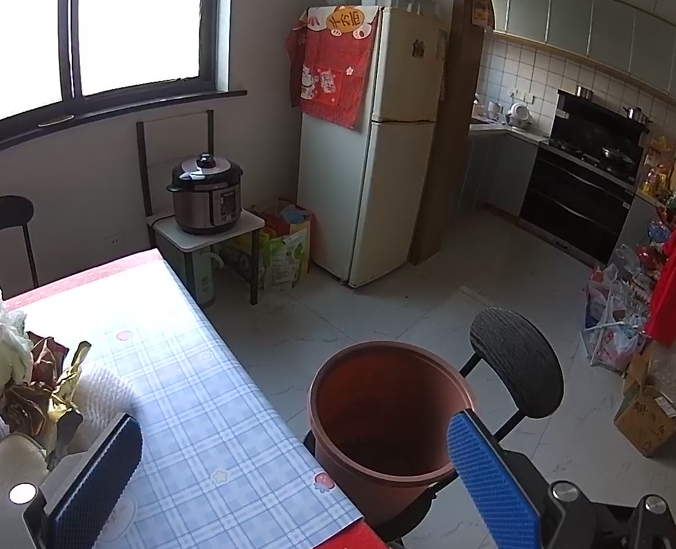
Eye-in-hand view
Q1. Guess how far the brown plastic bin at x=385, y=424 is from the lens. Answer in millimetres.
A1. 678mm

Q2. Compare the depth of the point at x=580, y=201 and the point at x=1, y=201. Which is farther?
A2. The point at x=580, y=201

Q3. The brown plastic bin at x=385, y=424 to the point at x=580, y=201, how far? Answer in millimetres.
A3. 2875mm

Q4. distance from camera to the point at x=510, y=218? Answer in millimetres.
A4. 3146mm

Q5. The point at x=300, y=473 and the point at x=79, y=171: which one is nearer to the camera?
A5. The point at x=300, y=473

Q6. Is the separation between the point at x=75, y=159 and the camera under 2900mm? Reply YES or NO.
A6. YES

Q7. Please tell me the depth of the point at x=431, y=290 as seen from the camera. Answer in millimetres.
A7. 2082mm

Q8. Tell me how far it is between the point at x=300, y=473 and the point at x=79, y=171. Answer in millimetres.
A8. 1410mm

